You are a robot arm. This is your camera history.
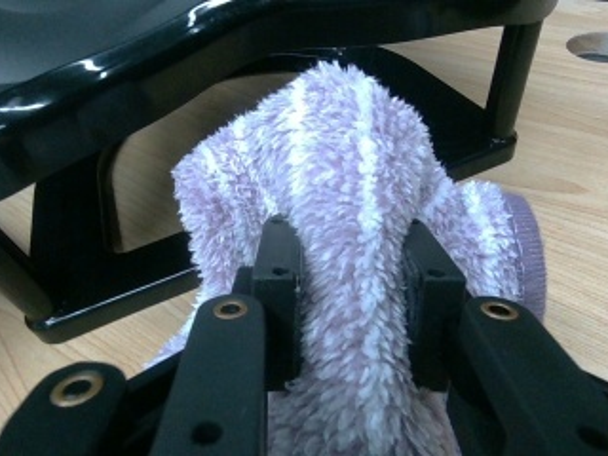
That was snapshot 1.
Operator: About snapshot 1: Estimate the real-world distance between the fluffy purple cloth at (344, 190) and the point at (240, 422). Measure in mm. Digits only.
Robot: 61
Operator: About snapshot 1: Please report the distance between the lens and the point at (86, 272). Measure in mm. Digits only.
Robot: 203
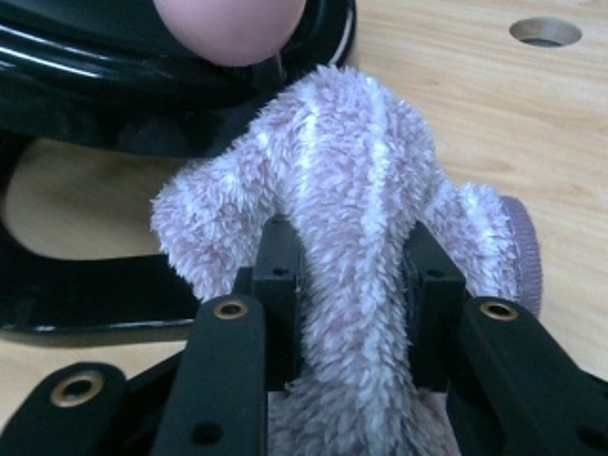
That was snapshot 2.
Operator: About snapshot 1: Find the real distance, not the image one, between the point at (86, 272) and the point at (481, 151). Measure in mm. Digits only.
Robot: 216
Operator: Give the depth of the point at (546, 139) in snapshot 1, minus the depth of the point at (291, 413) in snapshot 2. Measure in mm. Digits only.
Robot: 165
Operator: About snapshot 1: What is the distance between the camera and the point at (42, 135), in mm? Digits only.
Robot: 123
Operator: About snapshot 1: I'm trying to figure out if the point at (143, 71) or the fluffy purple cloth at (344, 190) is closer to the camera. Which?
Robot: fluffy purple cloth at (344, 190)
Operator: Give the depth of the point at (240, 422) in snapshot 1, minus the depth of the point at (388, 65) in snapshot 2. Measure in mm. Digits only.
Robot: -256
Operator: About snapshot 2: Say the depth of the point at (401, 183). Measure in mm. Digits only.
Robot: 95
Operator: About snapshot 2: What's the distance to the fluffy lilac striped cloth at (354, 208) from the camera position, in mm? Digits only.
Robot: 91
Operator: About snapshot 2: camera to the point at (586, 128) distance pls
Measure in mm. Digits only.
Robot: 240
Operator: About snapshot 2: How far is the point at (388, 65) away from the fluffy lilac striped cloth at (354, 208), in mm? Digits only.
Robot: 249
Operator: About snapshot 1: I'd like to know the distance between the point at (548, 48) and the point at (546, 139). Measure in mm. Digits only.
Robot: 118
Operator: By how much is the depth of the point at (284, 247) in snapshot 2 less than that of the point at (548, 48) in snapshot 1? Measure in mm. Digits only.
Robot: 228
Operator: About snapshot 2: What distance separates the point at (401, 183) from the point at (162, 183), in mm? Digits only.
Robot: 182
